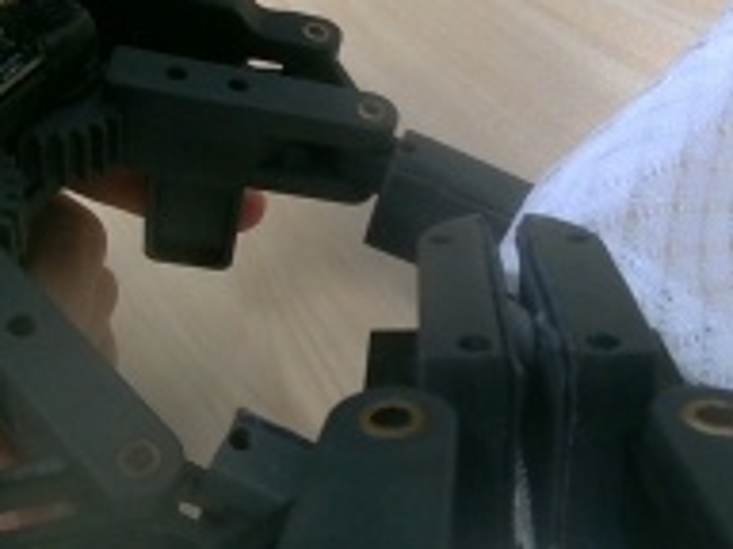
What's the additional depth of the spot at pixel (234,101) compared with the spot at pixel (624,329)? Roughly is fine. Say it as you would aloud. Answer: two inches
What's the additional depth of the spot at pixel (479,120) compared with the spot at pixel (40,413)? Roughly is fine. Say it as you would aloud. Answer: five inches
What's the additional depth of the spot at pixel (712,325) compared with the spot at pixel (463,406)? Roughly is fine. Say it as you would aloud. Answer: two inches
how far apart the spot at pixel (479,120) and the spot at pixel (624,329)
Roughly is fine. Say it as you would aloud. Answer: five inches
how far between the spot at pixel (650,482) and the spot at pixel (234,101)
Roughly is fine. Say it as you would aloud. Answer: four inches
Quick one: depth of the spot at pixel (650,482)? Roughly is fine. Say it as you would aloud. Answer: three inches
